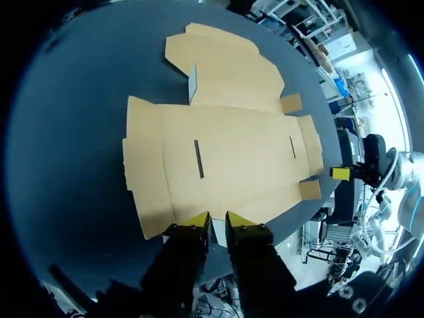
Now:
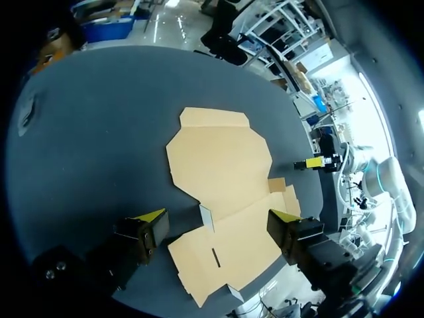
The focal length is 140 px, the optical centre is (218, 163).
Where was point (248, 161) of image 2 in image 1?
[256, 72]
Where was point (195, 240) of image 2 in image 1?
[173, 118]
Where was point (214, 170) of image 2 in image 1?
[214, 62]
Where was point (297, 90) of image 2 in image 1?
[317, 65]
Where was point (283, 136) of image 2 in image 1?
[299, 79]
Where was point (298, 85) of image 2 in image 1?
[318, 61]
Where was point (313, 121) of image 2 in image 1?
[334, 110]
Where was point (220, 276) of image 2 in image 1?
[202, 196]
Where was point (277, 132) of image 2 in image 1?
[292, 72]
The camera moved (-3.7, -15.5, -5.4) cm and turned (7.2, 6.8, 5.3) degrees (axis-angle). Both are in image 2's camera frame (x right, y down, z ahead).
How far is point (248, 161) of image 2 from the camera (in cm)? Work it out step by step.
In image 1: (256, 72)
Lens distortion: too large to triangulate
Estimated depth ≈ 31.7 cm
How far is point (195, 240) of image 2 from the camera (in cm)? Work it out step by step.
In image 1: (173, 118)
Lens distortion: too large to triangulate
Estimated depth ≈ 20.4 cm
